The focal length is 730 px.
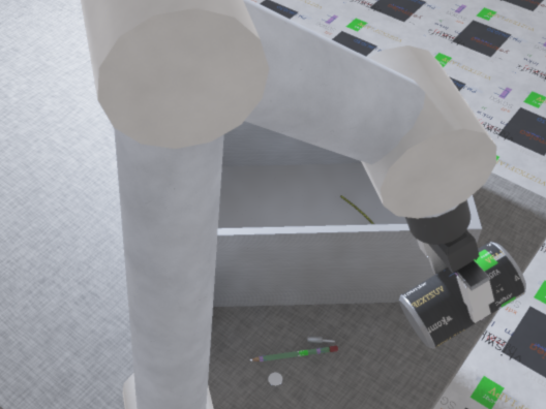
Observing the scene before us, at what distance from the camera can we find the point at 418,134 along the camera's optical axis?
546 mm

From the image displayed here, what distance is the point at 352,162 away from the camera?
127.2 centimetres

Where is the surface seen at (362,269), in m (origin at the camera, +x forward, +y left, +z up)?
(1.020, -0.125, -0.091)

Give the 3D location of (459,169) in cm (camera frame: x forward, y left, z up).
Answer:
(57.8, -14.8, 2.8)

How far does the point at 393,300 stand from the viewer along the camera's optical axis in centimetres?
108.1

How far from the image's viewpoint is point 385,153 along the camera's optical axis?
558 millimetres

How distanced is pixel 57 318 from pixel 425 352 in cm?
53.6

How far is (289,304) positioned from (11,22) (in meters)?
0.937

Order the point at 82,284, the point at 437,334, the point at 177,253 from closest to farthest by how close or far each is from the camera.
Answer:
1. the point at 177,253
2. the point at 437,334
3. the point at 82,284

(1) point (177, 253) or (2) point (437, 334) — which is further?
(2) point (437, 334)

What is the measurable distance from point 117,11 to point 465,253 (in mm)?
423

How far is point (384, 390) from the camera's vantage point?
0.991 metres

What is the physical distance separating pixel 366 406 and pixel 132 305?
46.9cm

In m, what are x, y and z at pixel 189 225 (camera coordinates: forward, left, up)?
(0.529, 0.061, -0.015)

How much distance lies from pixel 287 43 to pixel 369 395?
2.128ft

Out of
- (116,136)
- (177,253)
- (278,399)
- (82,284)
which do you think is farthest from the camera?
(82,284)

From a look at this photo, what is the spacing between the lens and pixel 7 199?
1.224 meters

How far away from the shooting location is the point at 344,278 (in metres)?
1.036

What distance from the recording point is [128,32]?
0.377 metres

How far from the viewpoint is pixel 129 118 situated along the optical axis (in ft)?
1.375

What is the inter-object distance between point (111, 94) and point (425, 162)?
26.2cm
